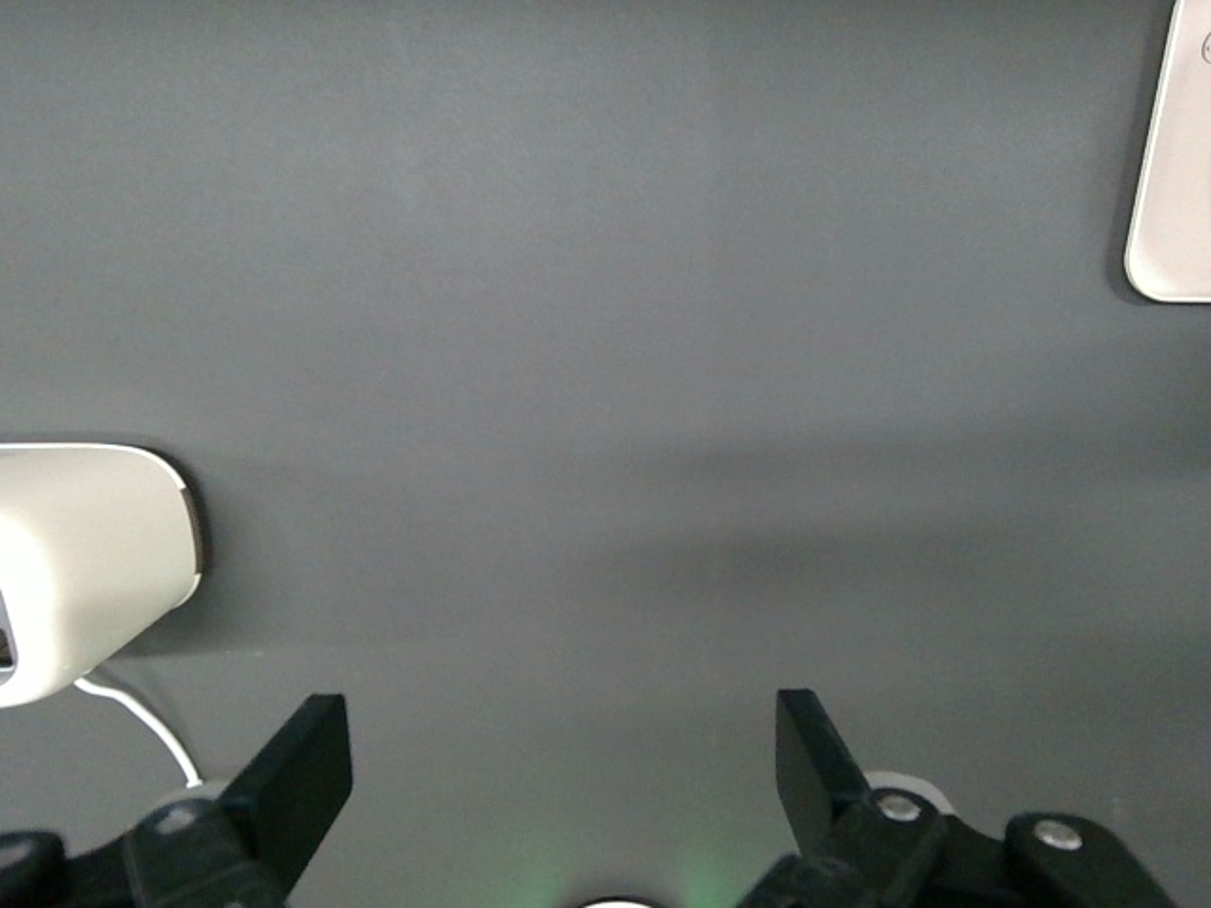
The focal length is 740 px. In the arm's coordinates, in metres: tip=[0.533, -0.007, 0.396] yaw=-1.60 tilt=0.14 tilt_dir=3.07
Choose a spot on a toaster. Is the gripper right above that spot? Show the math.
Toaster: at (86, 557)
Spot straight below the gripper: (600, 424)
Offset right in the image ~ -0.315 m
Offset up in the image ~ -0.055 m
Image right, in the arm's axes = (cos(yaw), sin(yaw)) = (cos(-1.60), sin(-1.60)) = (-0.029, -1.000)
Image up, in the arm's axes = (-sin(yaw), cos(yaw)) = (1.000, -0.029)
Move = offset right * image right + offset up * image up = -0.315 * (-0.029, -1.000) + (-0.055) * (1.000, -0.029) = (-0.046, 0.317) m
Target = tip + move = (0.533, -0.007) + (-0.046, 0.317) = (0.487, 0.310) m
Distance to move = sqrt((-0.046)**2 + 0.317**2) = 0.320 m
Lined up (within 0.02 m)? 0.320 >= 0.02, so no
